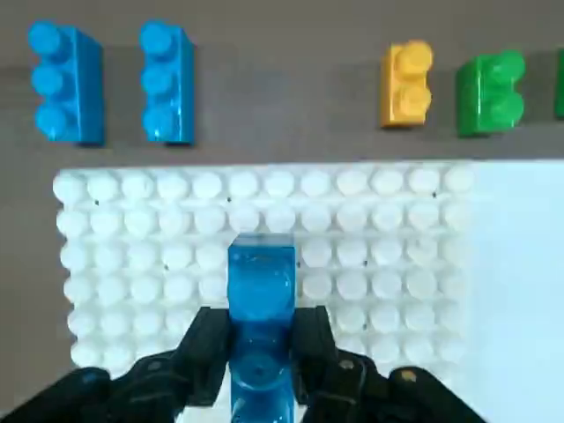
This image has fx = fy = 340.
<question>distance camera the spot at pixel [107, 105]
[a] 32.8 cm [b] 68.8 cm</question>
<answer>a</answer>
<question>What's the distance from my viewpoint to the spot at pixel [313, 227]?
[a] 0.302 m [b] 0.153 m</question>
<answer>a</answer>
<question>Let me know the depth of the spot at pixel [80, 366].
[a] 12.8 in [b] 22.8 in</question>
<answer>a</answer>
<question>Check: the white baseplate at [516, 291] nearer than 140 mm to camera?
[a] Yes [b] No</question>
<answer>b</answer>
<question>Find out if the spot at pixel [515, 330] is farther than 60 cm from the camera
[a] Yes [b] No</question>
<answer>b</answer>
